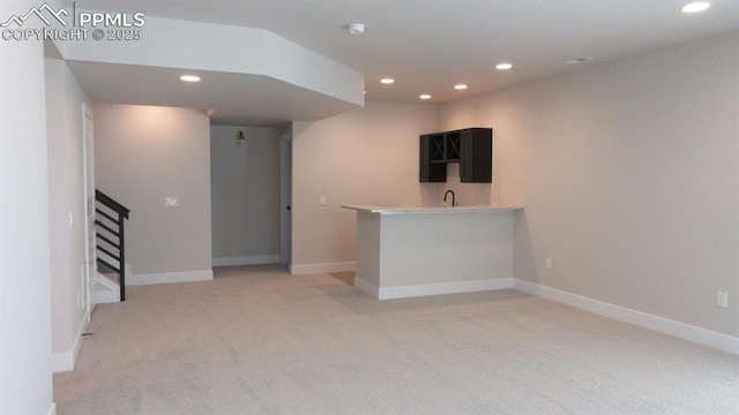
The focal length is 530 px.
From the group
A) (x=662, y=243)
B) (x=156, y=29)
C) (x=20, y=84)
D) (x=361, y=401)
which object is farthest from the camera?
(x=662, y=243)

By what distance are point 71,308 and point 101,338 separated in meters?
0.75

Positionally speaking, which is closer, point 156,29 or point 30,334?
point 30,334

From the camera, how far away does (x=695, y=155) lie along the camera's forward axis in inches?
176

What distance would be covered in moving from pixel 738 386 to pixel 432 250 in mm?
3278

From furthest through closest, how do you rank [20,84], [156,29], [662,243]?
[662,243] > [156,29] > [20,84]

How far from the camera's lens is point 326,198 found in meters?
7.66

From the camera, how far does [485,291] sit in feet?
21.1

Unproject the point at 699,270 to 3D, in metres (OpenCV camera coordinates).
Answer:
(2.80, 0.53, 4.47)

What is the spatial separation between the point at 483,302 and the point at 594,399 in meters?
2.58

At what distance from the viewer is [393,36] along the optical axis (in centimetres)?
432

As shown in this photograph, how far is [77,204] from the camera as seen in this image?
14.0 feet

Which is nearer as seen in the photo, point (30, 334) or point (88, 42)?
point (30, 334)

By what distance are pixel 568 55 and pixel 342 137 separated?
3574 millimetres

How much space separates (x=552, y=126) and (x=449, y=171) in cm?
219

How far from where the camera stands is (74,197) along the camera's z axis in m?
4.14

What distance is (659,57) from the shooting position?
4.75 m

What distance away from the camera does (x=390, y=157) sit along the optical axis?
7984 mm

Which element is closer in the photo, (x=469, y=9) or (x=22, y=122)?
(x=22, y=122)

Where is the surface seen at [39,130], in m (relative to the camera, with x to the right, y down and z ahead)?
(-1.66, -0.39, 2.65)

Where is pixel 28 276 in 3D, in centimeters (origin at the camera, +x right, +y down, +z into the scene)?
(-152, 31, 234)

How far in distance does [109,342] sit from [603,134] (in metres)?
4.98

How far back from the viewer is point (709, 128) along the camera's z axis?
14.3 ft
